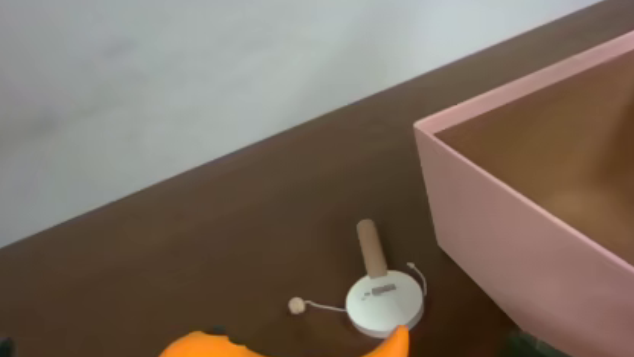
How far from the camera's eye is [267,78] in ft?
1.982

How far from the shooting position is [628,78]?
35.9 centimetres

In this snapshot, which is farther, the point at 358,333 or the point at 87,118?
the point at 87,118

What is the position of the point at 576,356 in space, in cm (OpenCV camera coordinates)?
(12.2, 8.4, 24.5)

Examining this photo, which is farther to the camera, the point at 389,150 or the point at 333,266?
the point at 389,150

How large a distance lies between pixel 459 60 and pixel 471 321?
0.440 meters

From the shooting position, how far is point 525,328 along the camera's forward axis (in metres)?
0.288

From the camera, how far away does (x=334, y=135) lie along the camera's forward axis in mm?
584

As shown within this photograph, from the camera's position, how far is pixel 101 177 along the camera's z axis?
59.3 centimetres

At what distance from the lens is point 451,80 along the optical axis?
0.615m

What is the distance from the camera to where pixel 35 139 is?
0.552 meters

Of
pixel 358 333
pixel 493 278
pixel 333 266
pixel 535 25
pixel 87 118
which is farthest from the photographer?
pixel 535 25

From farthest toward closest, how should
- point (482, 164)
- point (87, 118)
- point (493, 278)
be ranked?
point (87, 118) → point (482, 164) → point (493, 278)

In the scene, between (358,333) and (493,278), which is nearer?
(493,278)

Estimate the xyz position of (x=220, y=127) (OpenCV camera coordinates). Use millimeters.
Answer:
(-122, -64, 612)

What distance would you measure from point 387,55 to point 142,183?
0.350m

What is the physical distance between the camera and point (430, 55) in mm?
655

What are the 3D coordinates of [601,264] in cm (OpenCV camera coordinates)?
(10.8, 3.3, 20.1)

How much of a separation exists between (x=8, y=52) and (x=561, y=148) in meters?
0.541

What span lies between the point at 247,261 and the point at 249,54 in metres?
0.274

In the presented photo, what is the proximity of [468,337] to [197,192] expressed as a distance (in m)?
0.354

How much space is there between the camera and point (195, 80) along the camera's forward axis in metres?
0.580

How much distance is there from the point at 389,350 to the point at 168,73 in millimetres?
442
